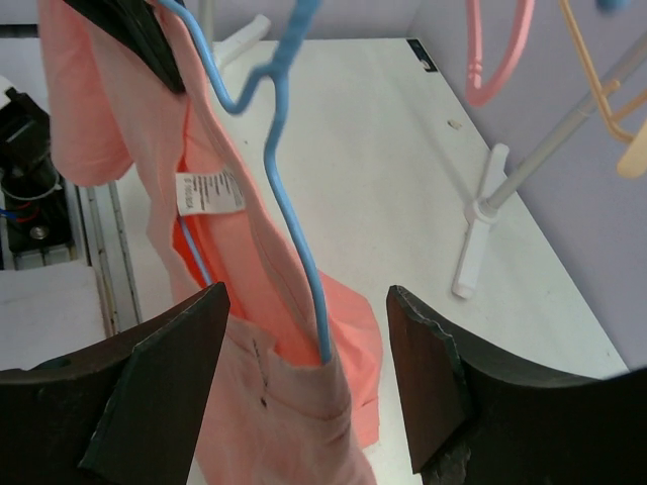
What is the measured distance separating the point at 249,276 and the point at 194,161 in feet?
0.228

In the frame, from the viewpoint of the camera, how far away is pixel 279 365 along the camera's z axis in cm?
16.4

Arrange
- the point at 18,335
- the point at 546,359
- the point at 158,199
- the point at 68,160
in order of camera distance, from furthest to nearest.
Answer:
the point at 546,359
the point at 18,335
the point at 68,160
the point at 158,199

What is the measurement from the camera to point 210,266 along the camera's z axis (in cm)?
20.1

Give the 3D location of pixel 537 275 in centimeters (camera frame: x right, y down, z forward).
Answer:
(37.5, 4.7, 69.1)

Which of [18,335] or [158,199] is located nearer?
[158,199]

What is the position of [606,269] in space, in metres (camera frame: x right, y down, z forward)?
(0.475, 0.035, 0.659)

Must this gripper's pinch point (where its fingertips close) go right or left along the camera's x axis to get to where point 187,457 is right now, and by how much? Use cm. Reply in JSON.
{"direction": "left", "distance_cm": 3.1}

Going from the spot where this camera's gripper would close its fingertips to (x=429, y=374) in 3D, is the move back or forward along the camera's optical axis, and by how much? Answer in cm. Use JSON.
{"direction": "back", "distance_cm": 5.4}

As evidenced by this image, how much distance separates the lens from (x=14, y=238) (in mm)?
495

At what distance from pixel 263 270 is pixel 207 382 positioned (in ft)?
0.211

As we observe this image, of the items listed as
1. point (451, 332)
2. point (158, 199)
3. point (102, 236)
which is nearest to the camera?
point (451, 332)

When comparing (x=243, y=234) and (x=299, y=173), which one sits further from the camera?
(x=299, y=173)

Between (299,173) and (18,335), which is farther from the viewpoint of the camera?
(299,173)

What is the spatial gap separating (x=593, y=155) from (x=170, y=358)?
0.746 m

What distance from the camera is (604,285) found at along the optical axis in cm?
66.8

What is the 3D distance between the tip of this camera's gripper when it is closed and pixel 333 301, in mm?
401

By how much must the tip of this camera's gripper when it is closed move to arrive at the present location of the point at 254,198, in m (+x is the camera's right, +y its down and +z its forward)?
(-0.024, -0.038, 0.023)

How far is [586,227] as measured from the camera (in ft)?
2.216

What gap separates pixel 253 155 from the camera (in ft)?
2.148

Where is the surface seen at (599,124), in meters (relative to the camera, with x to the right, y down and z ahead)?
(0.437, -0.196, 0.619)

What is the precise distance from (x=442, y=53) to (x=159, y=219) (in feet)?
2.831

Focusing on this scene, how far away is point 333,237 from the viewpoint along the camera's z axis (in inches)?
24.44

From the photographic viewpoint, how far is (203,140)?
0.657 feet

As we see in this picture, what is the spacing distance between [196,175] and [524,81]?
0.734 metres

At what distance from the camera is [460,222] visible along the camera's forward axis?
70.2 centimetres

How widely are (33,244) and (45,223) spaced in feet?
0.099
